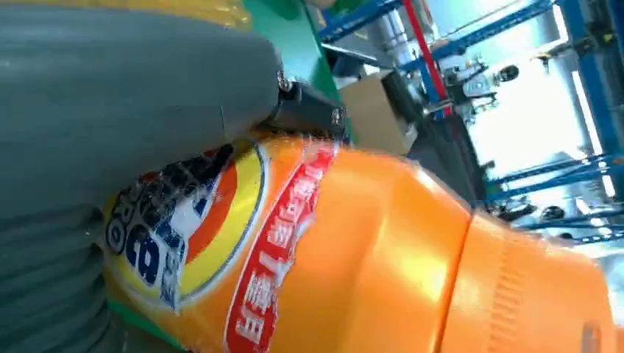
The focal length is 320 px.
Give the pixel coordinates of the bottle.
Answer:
[354,257]

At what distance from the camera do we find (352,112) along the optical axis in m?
0.761
